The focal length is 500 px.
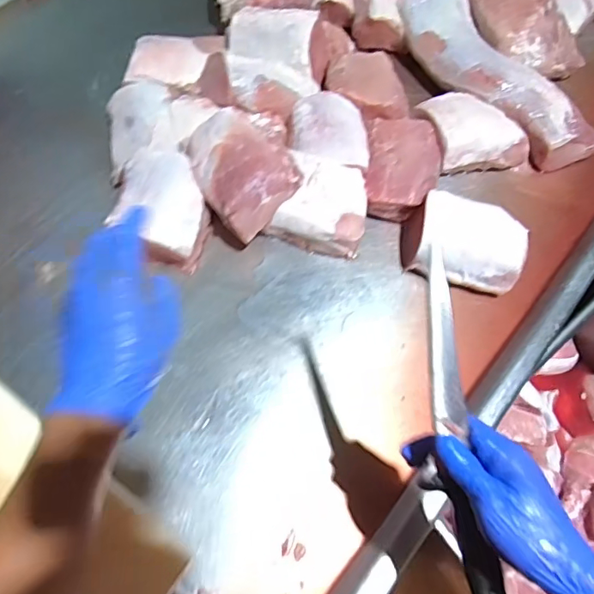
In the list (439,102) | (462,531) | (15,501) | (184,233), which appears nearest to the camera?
(15,501)

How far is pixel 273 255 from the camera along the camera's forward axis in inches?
28.55

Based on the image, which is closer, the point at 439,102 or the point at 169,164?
the point at 169,164

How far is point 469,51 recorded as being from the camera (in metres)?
0.846

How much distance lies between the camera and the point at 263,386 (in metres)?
0.633

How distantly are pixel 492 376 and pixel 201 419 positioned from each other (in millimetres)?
367

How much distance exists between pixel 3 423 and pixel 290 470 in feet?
1.023

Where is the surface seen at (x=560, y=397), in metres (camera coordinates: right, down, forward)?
(0.622, 0.238, 1.193)

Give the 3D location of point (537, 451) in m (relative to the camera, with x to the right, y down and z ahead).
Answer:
(0.513, 0.330, 1.077)

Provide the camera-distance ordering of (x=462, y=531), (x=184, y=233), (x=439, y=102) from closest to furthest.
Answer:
(x=462, y=531) → (x=184, y=233) → (x=439, y=102)

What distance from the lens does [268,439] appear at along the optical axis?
0.612 m

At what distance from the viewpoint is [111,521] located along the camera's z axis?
0.385 metres

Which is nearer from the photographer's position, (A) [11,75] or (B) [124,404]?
(B) [124,404]

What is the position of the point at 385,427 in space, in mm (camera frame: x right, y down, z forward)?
(109, 161, 621)

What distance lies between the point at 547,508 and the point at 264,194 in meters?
0.473

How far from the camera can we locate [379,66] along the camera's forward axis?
832 millimetres

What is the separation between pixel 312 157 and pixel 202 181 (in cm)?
15.8

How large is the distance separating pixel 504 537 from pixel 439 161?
1.822 ft

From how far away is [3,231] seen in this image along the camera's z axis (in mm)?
747

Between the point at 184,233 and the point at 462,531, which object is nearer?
the point at 462,531

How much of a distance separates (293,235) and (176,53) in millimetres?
375

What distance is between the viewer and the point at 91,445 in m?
0.322

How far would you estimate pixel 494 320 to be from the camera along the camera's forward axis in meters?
0.695
